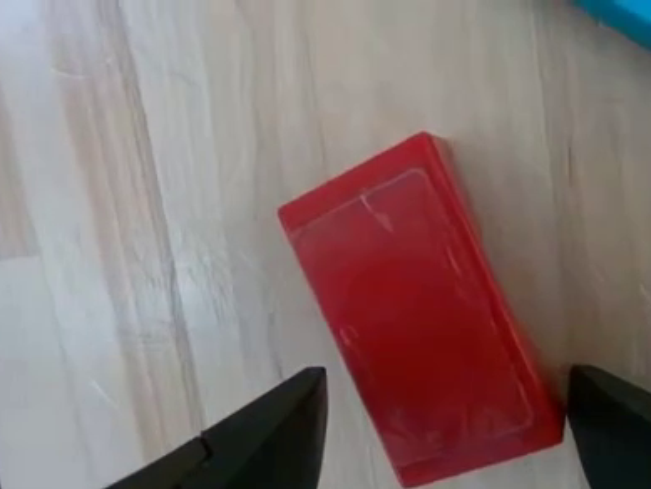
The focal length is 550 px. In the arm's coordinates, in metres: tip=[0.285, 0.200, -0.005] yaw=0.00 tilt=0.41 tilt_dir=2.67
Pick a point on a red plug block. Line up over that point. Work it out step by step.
Red plug block: at (464, 409)
Spot straight below the gripper: (457, 390)
Offset right in the picture ~ 0.005 m
Offset up in the picture ~ 0.001 m
Picture right, in the arm's axes = (cos(yaw), sin(yaw)) = (cos(0.00), sin(0.00)) = (1.000, 0.000)
Picture up, in the arm's axes = (-sin(yaw), cos(yaw)) = (0.000, 1.000)
Move = offset right * picture right + offset up * picture up = 0.005 * (1.000, 0.000) + 0.001 * (0.000, 1.000) = (0.005, 0.001) m
Goal = tip + move = (0.285, 0.200) + (0.005, 0.001) = (0.290, 0.201) m
Distance to move = sqrt(0.005**2 + 0.001**2) = 0.005 m
Lined up before moving (within 0.02 m)? 0.005 < 0.02, so yes
